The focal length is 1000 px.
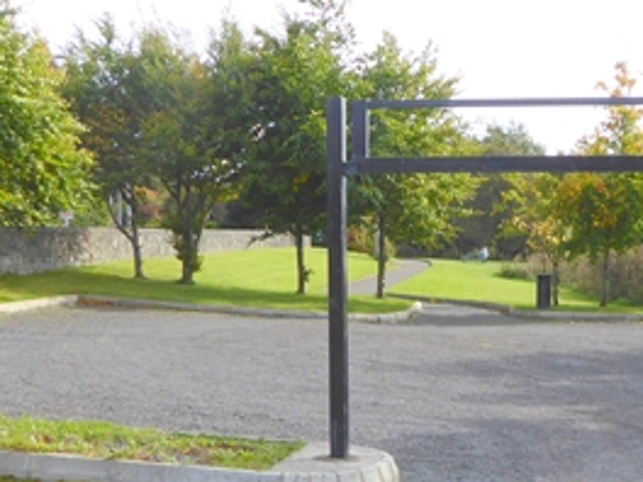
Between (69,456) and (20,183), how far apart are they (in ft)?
65.1

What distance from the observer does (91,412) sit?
9.68 m

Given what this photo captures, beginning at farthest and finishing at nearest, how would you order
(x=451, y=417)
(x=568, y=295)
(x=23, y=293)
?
(x=568, y=295) > (x=23, y=293) > (x=451, y=417)

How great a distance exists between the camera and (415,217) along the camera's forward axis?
1073 inches

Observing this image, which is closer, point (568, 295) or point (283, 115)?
point (283, 115)

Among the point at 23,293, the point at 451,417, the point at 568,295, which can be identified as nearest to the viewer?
the point at 451,417

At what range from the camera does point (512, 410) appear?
10065 mm

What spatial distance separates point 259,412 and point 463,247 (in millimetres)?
66174

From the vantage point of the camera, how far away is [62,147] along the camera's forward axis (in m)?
25.3

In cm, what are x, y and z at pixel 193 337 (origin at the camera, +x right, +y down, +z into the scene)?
(-212, 165, 1726)

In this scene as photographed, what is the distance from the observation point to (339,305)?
6754 millimetres

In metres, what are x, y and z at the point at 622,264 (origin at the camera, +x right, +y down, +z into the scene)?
(10.17, 0.75, 32.86)

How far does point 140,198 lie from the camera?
31.8 m

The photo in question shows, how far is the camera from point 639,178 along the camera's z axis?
85.6ft

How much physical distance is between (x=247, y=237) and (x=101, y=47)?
2626 cm

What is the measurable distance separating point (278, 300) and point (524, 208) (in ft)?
30.1

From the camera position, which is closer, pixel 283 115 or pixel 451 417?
pixel 451 417

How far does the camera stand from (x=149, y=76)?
29.6 m

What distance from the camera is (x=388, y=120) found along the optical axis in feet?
84.9

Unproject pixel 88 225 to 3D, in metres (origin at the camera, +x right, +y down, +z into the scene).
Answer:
(-8.90, -0.51, 40.92)

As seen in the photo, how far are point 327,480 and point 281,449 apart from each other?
2.97 feet

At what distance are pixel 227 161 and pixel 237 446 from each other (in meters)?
22.0
